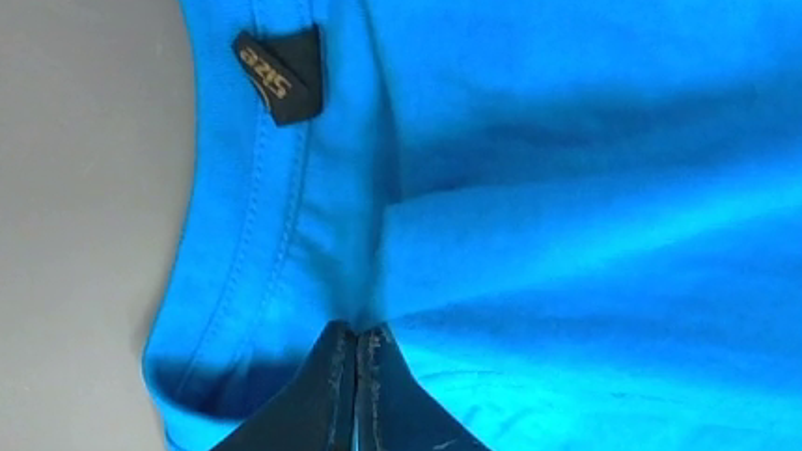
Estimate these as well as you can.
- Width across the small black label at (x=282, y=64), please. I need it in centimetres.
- 1.3 cm.
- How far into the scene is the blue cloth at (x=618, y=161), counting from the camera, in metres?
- 0.146 m.
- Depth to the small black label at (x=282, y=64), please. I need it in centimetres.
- 13.0 cm.
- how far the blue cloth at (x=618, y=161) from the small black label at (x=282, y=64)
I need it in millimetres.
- 69 mm.
